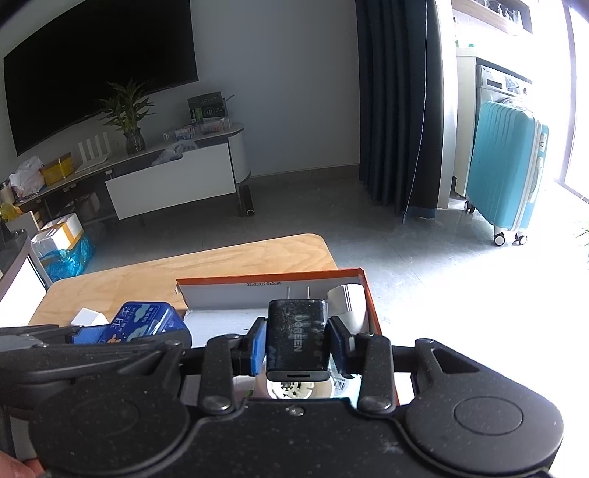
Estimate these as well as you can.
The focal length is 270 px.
How far is pixel column 437, row 243 to pixel column 445, row 251 (millimeters)? Format: JSON
Answer: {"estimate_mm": 58}
Could you check which is nearer to the camera, pixel column 141, row 283 or pixel column 445, row 251? Format: JSON
Answer: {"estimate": "pixel column 141, row 283"}
How far away from the viewer does pixel column 256, row 279 sit (millimeters)? Format: JSON
Answer: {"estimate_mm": 289}
Looking at this photo, what's the depth of pixel column 412, row 49 (millimeters)? Format: JSON
Answer: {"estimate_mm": 709}
What's the length of the vector from pixel column 134, row 162 to pixel column 412, row 49 (millimeters)? Format: JSON
Answer: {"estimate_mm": 1215}
If I'm looking through this camera, how far away is pixel column 134, row 162 (millimeters)? Format: JSON
Answer: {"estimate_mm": 1007}
Please determine how far apart pixel column 256, row 279 and pixel column 141, row 283 are. (Unit: millimeters) Format: JSON
Answer: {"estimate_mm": 210}
